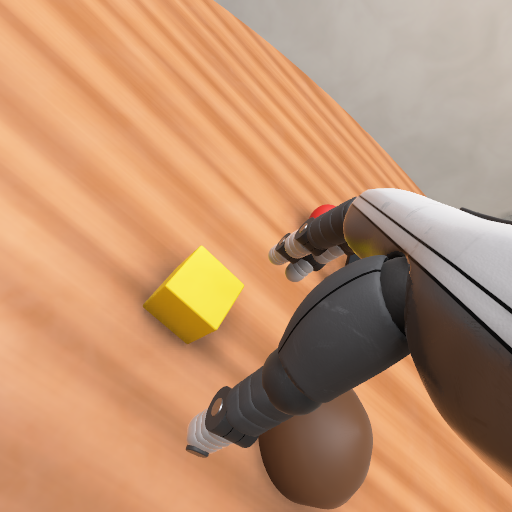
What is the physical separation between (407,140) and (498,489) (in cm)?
222.3

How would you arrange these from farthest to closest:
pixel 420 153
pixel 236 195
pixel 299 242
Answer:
pixel 420 153 > pixel 236 195 > pixel 299 242

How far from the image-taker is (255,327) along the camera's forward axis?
31.3cm

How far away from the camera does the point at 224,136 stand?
1.357 ft

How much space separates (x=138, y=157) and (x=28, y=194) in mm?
108

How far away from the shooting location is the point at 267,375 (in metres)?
0.102

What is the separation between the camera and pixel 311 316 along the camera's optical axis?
90 millimetres

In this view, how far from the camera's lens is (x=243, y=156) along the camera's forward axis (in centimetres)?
42.0

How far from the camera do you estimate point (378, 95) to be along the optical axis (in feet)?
6.903

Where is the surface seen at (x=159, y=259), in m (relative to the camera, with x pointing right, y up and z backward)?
(-0.086, -0.003, -0.281)

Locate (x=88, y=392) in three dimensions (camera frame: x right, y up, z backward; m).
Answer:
(-0.111, -0.091, -0.209)

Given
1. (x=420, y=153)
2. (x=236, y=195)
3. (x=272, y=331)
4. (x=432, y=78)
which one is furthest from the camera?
(x=420, y=153)

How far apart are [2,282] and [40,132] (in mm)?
135

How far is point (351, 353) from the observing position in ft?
0.271

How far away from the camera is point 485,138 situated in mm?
2038

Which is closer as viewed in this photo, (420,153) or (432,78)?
(432,78)

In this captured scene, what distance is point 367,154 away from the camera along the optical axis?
2.287ft

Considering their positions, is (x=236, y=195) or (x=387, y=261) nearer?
(x=387, y=261)

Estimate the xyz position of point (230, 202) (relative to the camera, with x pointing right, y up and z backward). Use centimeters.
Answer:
(-3.0, 6.3, -36.8)

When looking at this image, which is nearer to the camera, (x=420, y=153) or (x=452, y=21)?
(x=452, y=21)

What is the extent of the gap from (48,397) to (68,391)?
0.011 meters

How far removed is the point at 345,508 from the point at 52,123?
0.434 m

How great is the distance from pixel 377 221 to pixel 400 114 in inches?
95.45
